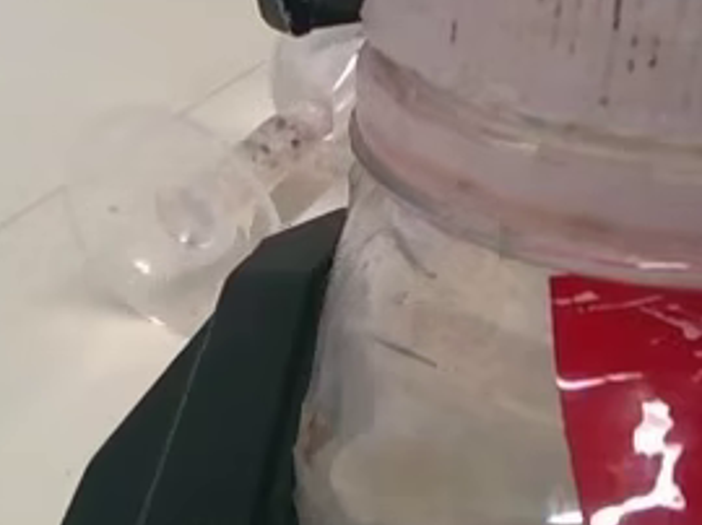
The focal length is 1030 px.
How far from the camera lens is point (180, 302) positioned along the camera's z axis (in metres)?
0.307

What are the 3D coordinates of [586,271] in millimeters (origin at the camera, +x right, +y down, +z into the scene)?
(15, 1, 63)

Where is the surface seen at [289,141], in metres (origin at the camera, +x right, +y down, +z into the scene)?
(-0.019, -0.041, 0.347)

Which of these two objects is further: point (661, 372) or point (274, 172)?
point (274, 172)

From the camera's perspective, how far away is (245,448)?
0.066 meters

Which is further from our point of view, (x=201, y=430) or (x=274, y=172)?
(x=274, y=172)

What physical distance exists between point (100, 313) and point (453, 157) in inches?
10.06

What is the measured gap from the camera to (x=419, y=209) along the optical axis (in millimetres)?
67

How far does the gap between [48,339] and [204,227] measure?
6.2 cm

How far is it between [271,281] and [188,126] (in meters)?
0.327

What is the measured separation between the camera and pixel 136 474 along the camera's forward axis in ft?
0.227

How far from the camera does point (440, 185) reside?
0.212 ft

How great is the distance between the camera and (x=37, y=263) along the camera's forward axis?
327 mm

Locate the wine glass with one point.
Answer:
(198, 201)

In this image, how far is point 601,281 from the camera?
63mm

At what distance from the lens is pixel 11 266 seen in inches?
12.85
